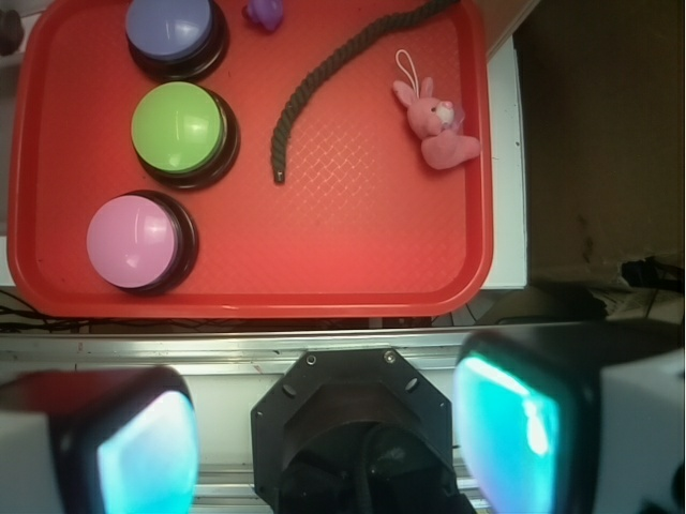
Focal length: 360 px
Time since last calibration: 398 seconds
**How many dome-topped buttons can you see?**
Three buttons.

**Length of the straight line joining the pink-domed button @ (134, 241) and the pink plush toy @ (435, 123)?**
24.6 cm

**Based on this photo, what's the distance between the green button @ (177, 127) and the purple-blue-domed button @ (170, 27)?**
8.6 cm

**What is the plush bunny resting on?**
The plush bunny is resting on the red tray.

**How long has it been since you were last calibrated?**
It has been 398 seconds since my last calibration.

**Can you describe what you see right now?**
I see a red tray holding some colorful domed buttons, a dark rope, a pink plush bunny and a small purple object, with parts of my gripper in the foreground.

